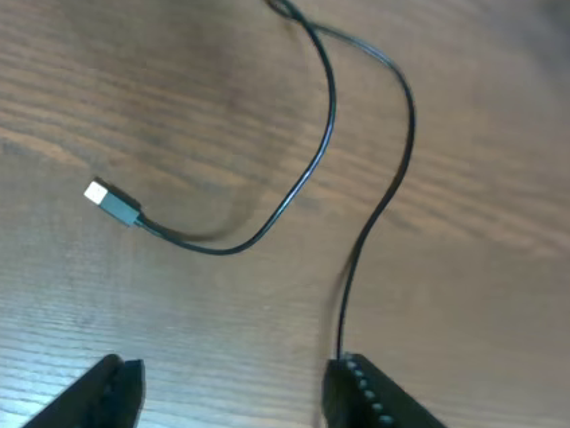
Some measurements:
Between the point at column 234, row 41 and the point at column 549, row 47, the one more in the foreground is the point at column 234, row 41.
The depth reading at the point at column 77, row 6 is 307 millimetres.
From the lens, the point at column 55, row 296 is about 286 millimetres away.
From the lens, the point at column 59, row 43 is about 300 millimetres away.
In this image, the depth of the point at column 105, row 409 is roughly 71 millimetres.
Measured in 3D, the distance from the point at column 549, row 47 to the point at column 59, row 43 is 458 millimetres.
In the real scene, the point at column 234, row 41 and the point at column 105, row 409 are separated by 326 millimetres, point to point.
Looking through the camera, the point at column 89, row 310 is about 294 millimetres away.
